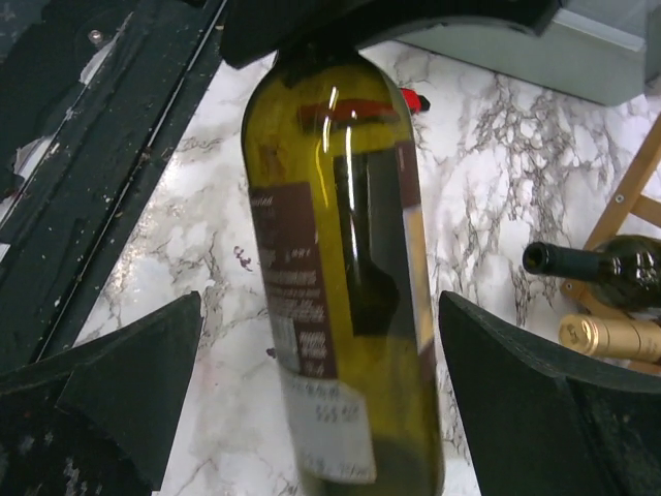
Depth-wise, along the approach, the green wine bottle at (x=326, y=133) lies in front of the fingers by 5 cm.
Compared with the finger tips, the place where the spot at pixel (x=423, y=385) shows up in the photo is lower.
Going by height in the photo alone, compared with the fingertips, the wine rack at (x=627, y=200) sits higher.
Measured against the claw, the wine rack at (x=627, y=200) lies right.
